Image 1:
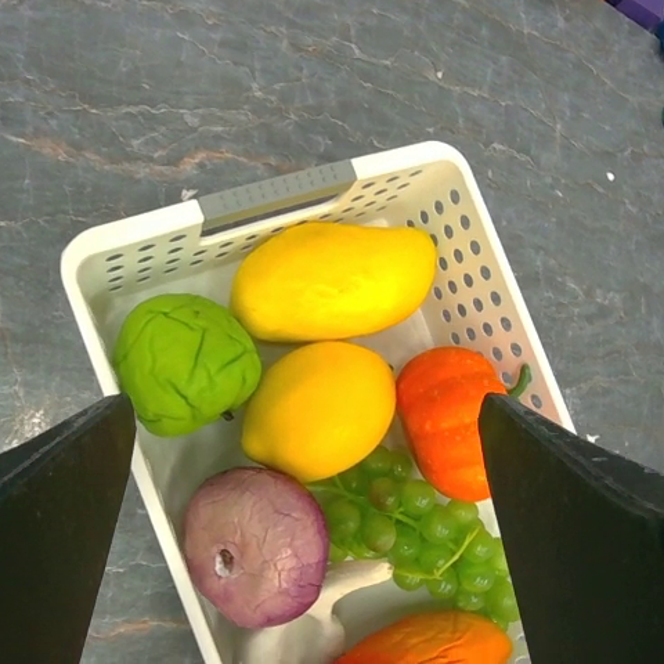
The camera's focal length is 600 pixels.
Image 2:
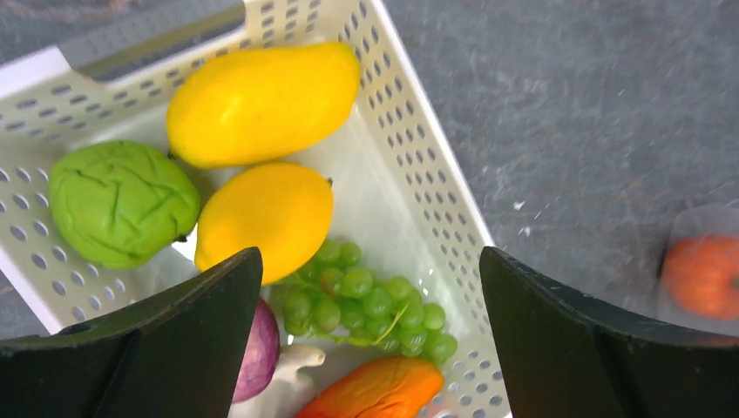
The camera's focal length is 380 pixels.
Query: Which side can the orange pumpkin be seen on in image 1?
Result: right
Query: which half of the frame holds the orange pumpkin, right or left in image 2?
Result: right
